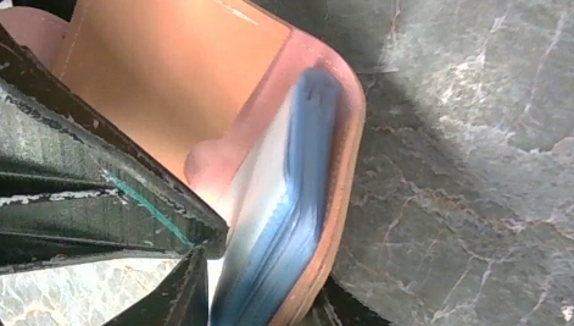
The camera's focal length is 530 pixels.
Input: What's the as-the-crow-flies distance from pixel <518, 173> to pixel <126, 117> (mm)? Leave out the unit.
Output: 111
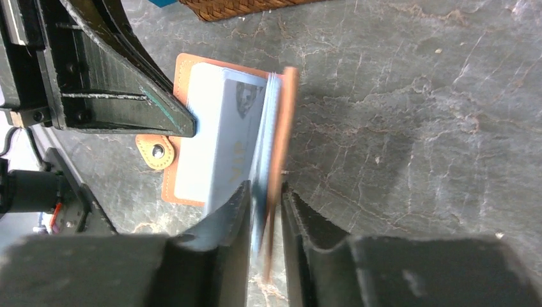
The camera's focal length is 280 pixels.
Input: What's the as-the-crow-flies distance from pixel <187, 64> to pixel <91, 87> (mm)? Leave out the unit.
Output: 65
